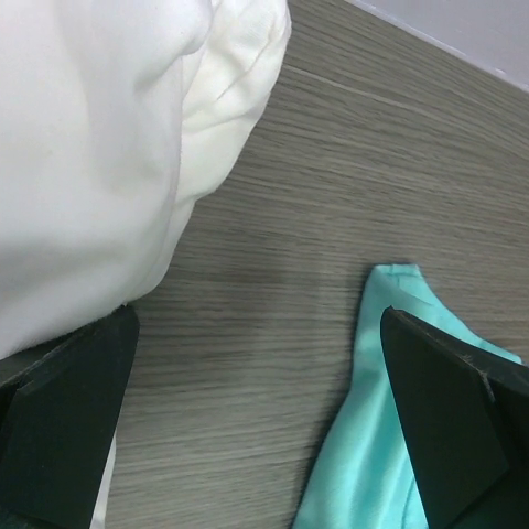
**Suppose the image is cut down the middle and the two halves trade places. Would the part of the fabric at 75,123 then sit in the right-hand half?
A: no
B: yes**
B

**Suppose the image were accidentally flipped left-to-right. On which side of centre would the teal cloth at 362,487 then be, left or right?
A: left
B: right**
A

